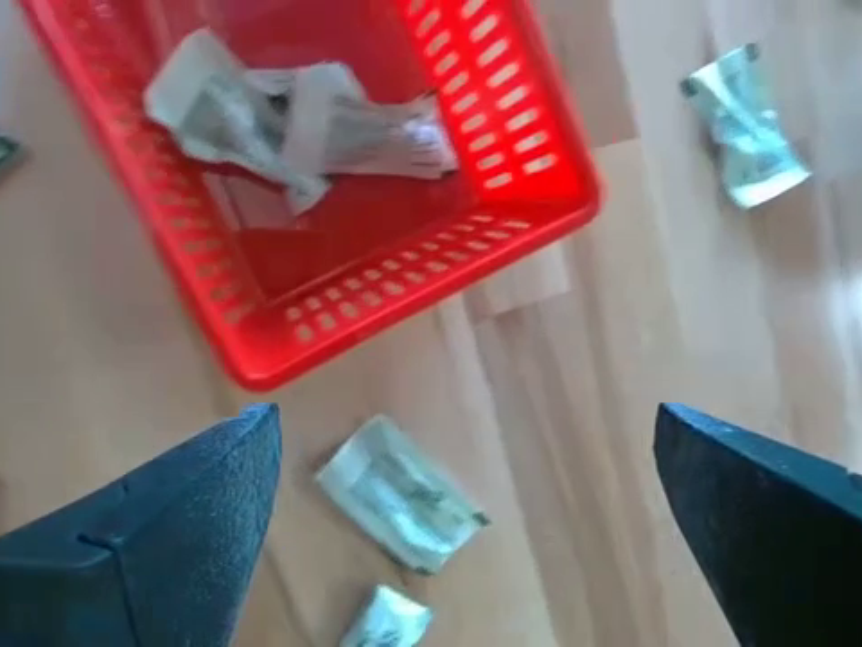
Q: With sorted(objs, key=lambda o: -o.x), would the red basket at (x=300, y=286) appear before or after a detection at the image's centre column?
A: after
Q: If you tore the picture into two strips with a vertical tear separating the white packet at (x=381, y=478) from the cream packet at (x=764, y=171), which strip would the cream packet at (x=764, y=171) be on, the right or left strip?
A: right
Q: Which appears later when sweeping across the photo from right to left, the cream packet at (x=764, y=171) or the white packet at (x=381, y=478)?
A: the white packet
